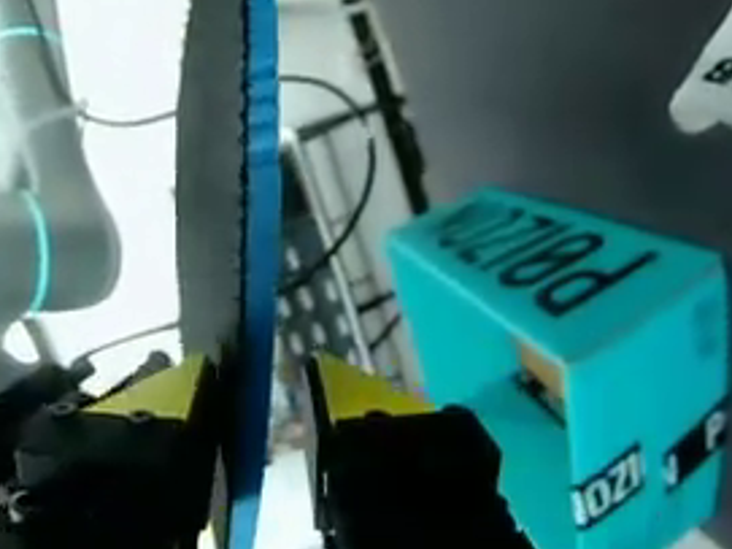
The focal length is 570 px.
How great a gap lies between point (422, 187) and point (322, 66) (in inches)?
36.69

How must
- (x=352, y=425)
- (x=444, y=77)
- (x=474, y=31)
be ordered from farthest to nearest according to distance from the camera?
1. (x=444, y=77)
2. (x=474, y=31)
3. (x=352, y=425)

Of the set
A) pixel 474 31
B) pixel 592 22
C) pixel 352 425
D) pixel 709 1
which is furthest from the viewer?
pixel 474 31

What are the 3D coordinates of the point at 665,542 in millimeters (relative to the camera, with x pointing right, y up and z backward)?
(285, -263, -441)

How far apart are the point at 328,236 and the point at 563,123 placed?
2343mm

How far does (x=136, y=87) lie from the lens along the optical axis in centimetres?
272.8

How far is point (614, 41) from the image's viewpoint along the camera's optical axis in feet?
1.257

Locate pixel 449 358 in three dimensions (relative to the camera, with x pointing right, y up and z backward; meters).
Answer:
(0.116, -0.117, -0.779)

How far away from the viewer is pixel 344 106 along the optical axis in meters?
3.050

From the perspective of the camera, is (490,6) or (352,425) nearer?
(352,425)

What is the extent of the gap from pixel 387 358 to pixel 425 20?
10.180ft

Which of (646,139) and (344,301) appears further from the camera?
(344,301)

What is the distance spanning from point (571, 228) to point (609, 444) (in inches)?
8.54

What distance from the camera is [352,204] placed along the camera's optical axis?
323.6cm

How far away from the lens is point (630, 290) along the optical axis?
0.384 m

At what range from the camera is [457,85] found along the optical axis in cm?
68.1

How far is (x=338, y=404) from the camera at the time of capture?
10.7 centimetres

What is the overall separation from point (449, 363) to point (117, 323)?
8.936 feet

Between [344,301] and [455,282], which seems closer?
[455,282]

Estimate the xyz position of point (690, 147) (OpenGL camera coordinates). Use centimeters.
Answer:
(23.6, 7.5, -35.7)

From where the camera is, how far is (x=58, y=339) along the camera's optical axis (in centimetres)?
297.4

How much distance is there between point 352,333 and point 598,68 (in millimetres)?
2665

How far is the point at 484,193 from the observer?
701 millimetres
